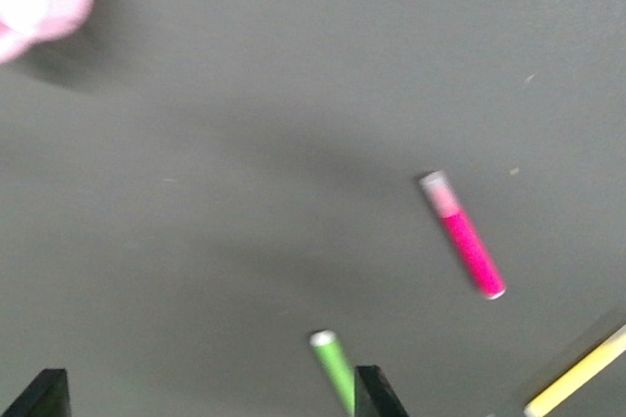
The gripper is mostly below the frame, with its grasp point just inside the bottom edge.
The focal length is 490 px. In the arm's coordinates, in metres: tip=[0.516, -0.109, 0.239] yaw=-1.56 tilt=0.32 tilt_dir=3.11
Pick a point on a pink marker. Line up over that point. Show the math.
Pink marker: at (435, 184)
Going straight down, the gripper lands at: (234, 170)
Error right in the picture ≈ 0.160 m
Error up in the picture ≈ -0.012 m
Picture right, in the arm's axes = (cos(yaw), sin(yaw)) = (cos(-1.56), sin(-1.56)) = (0.011, -1.000)
Picture up, in the arm's axes = (-sin(yaw), cos(yaw)) = (1.000, 0.011)
Move = error right × picture right + error up × picture up = 0.160 × (0.011, -1.000) + (-0.012) × (1.000, 0.011) = (-0.010, -0.160) m
Goal = tip + move = (0.516, -0.109) + (-0.010, -0.160) = (0.506, -0.269) m
Length of the move = √((-0.010)² + (-0.160)²) = 0.160 m
Lined up before moving (within 0.02 m)? 0.160 ≥ 0.02, so no
